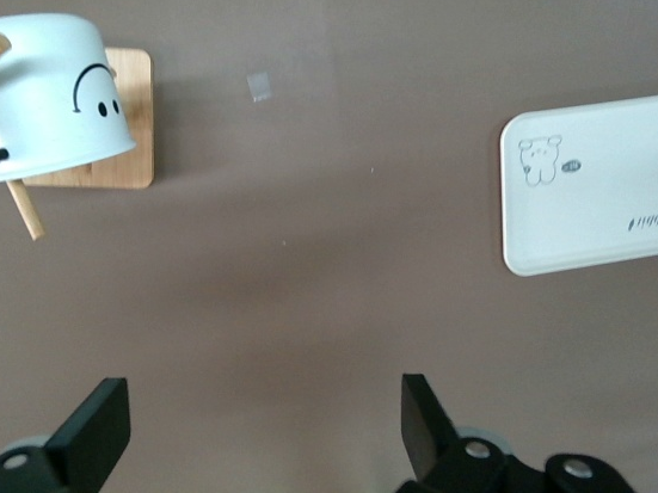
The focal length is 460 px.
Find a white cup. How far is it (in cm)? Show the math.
Position in the image: (45, 104)
Endpoints: (15, 15), (62, 168)
Span in the image = sqrt((62 - 15)**2 + (168 - 15)**2) = 160 px
Actual span ~ 9.1 cm
Distance from the camera = focal length * actual span / span in the image = 460 * 9.1 / 160 = 26.2 cm
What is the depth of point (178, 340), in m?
0.612
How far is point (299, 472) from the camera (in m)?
0.672
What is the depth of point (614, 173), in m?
0.625
